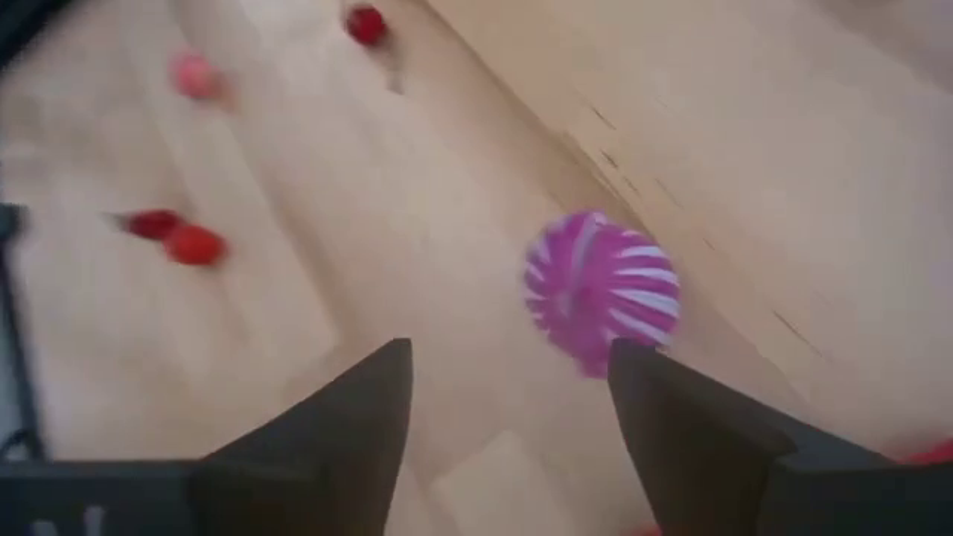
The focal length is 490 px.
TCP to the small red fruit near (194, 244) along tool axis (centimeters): 15.8
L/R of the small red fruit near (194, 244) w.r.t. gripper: left
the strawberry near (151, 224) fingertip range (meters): 0.273
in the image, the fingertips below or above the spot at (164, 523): above
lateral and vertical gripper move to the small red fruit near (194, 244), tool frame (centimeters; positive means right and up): (-16.5, -2.4)
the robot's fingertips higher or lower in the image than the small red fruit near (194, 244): lower
